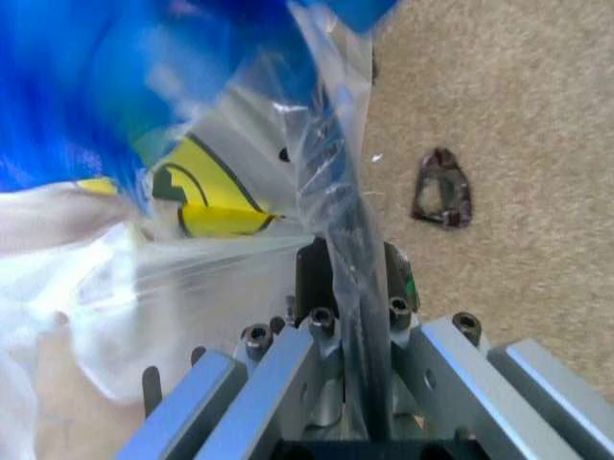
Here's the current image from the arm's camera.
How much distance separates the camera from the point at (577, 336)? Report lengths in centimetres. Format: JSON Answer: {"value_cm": 27.1}
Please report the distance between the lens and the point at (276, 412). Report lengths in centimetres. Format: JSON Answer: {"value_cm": 6.6}
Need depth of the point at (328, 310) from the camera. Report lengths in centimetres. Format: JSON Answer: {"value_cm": 9.9}
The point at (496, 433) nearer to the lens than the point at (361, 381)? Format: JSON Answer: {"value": true}
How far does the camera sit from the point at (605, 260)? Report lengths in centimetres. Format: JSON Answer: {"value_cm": 26.5}
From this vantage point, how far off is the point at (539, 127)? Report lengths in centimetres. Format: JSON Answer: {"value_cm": 28.9}
